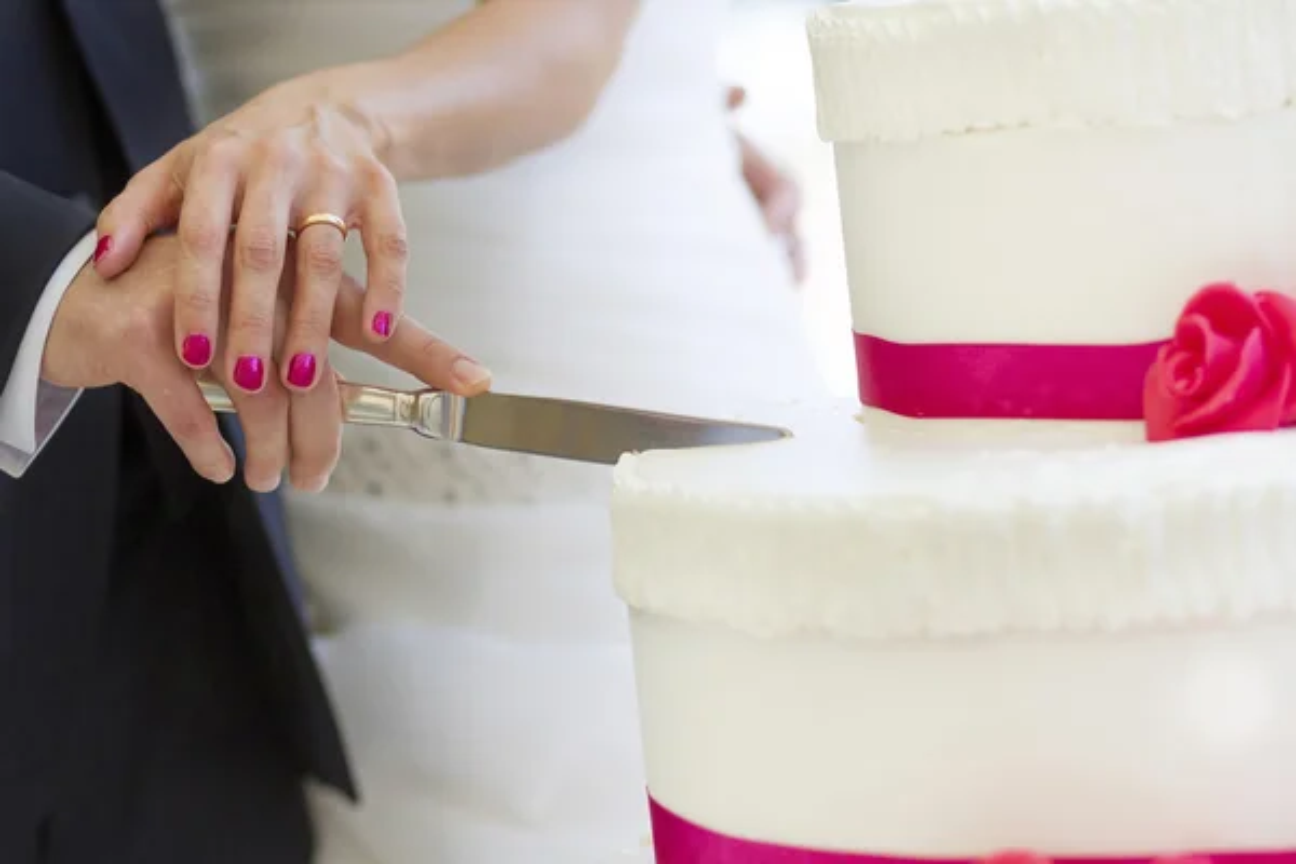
Not the length, the width: how wide is the cake knife?
(A) 0.038 metres (B) 0.021 metres
Answer:
B
Give me the range from the camera to the cake knife.
(A) 2.077 metres (B) 0.978 metres
Answer:
B
The length of the cake knife is what?
(A) 0.079 metres (B) 0.235 metres (C) 0.136 metres (D) 0.406 metres
Answer:
B
